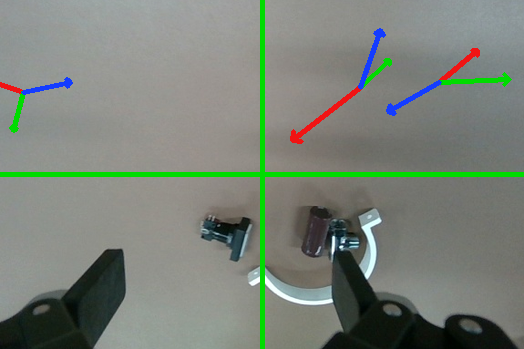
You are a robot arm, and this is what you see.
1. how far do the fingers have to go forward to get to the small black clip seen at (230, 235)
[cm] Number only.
29.4
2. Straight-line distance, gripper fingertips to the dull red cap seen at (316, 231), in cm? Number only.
30.9
